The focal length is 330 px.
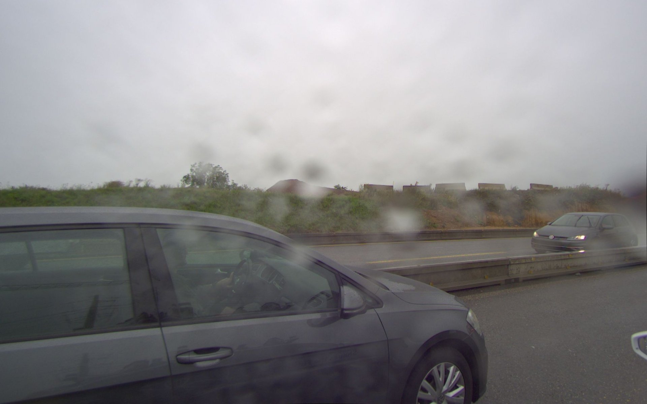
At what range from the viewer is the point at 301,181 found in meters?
39.4

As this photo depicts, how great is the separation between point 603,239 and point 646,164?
6.20 feet

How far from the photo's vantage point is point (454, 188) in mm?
34625

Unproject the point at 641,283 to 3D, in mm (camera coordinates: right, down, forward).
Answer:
(7297, 1756, 7664)

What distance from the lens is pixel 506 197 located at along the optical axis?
35109 mm

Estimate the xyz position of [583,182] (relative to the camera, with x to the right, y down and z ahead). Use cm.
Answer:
(2997, -244, 3856)

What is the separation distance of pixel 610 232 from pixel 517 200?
2993 centimetres

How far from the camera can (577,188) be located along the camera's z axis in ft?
124

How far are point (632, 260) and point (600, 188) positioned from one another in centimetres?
3995

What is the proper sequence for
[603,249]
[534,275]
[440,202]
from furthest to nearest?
[440,202] → [603,249] → [534,275]

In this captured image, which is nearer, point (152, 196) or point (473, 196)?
point (152, 196)

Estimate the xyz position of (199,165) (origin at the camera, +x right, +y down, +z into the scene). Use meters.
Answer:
(-24.39, -7.34, 64.26)

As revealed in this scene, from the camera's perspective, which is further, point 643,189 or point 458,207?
point 458,207

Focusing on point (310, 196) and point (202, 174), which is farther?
point (202, 174)

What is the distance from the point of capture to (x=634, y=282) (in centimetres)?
772

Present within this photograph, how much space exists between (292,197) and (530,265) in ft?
56.1

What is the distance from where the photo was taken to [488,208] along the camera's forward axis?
33562mm

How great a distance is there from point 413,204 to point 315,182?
16.3m

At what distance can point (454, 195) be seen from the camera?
112 feet

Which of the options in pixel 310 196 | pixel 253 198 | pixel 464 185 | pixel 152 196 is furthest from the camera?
pixel 464 185

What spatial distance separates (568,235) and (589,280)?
172 inches

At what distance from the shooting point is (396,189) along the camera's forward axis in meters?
30.8

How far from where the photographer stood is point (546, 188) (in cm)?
3740
